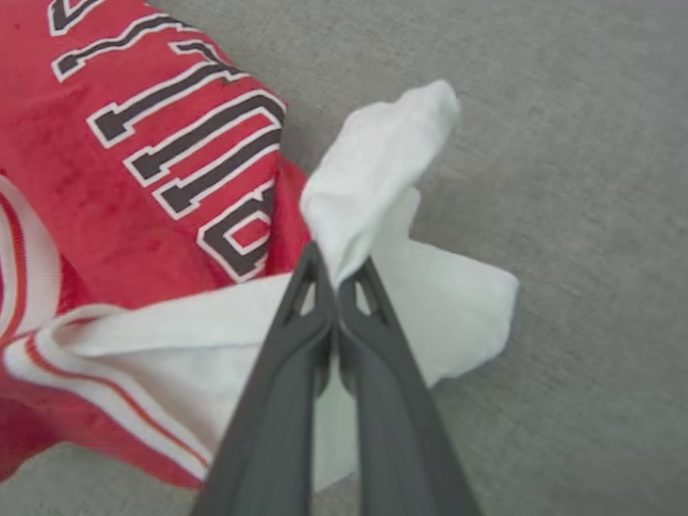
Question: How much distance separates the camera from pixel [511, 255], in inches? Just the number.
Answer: 6.9

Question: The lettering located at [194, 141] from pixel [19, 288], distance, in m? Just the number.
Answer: 0.078

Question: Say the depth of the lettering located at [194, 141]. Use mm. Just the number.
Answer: 163

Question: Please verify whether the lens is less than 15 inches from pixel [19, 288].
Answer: Yes

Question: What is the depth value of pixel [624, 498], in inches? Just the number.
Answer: 6.0

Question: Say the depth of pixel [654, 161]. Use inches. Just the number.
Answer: 7.0

